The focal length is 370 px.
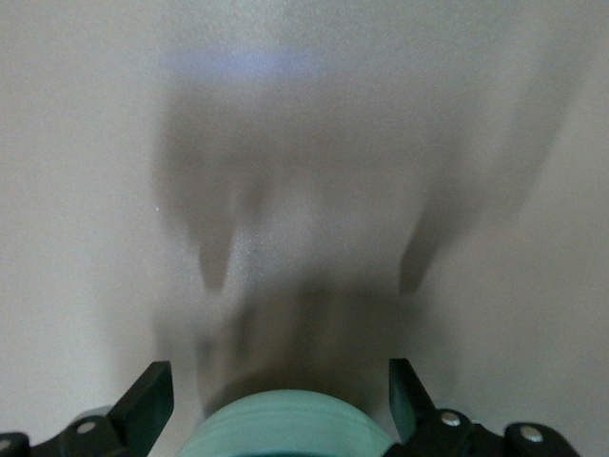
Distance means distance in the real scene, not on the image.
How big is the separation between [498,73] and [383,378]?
14.9cm

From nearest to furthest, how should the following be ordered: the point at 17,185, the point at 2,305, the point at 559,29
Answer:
1. the point at 559,29
2. the point at 17,185
3. the point at 2,305

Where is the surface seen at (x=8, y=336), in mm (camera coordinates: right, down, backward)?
(-151, 54, -185)

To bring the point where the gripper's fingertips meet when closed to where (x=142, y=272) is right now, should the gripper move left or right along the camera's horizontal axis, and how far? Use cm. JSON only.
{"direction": "left", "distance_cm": 6.5}

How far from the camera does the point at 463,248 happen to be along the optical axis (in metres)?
0.162

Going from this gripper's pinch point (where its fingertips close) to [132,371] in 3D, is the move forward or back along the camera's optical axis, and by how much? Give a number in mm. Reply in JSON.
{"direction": "forward", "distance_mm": 29}

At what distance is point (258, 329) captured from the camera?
180 mm

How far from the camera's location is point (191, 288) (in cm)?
17.2

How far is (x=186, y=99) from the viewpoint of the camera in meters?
0.138

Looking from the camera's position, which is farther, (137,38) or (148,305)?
(148,305)

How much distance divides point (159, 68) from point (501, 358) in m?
0.205

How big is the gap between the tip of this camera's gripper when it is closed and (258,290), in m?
0.034

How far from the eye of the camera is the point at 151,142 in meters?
0.145

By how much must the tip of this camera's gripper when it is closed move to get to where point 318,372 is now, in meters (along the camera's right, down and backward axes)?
(0.017, 0.014, -0.025)

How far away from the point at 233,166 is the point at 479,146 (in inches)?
3.84

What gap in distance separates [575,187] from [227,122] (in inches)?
5.62

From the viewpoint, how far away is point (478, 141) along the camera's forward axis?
0.143 metres

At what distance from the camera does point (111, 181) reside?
0.151 m

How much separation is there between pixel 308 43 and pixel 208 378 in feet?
0.544

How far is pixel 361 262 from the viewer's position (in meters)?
0.165

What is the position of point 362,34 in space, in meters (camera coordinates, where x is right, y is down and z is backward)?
(0.019, -0.069, -0.129)

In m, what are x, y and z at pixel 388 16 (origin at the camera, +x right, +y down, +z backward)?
(0.028, -0.074, -0.126)

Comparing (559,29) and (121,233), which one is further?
(121,233)

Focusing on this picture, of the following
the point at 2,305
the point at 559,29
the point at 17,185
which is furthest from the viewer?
the point at 2,305

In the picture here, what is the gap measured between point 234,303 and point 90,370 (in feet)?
0.299

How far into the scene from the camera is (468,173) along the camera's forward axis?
149mm

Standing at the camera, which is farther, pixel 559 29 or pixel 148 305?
pixel 148 305
